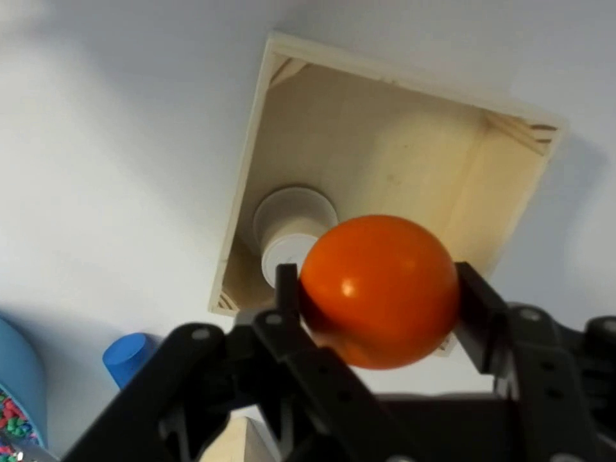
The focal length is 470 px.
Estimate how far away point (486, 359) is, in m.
0.134
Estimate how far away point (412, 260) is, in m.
0.137
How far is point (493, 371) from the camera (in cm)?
13.2
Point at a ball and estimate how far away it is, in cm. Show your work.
Location: (380, 292)
Opposite edges: (372, 215), (387, 369)
Size in pixels = √((387 − 372)² + (369 − 215)²) = 155 px
Real size ≈ 4.7 cm
Depth = focal length × real size / size in pixels = 470 × 4.7 / 155 = 14.3 cm
